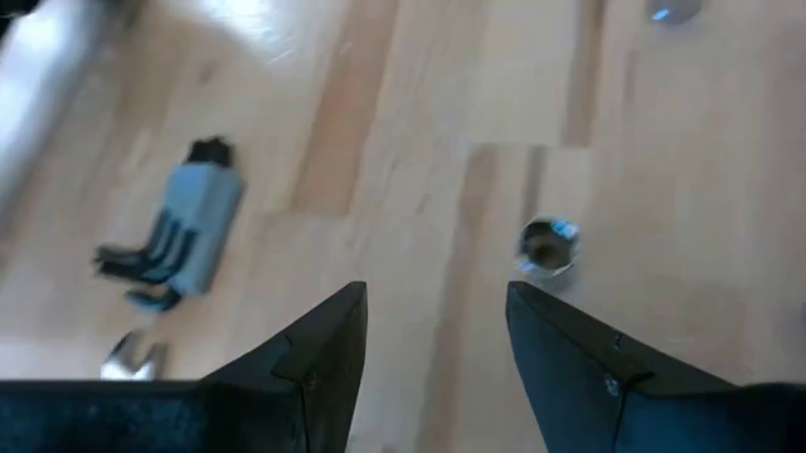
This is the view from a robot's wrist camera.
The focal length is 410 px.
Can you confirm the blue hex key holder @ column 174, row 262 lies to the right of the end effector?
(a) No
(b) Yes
a
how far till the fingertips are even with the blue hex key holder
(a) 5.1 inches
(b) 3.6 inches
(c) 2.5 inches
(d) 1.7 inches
c
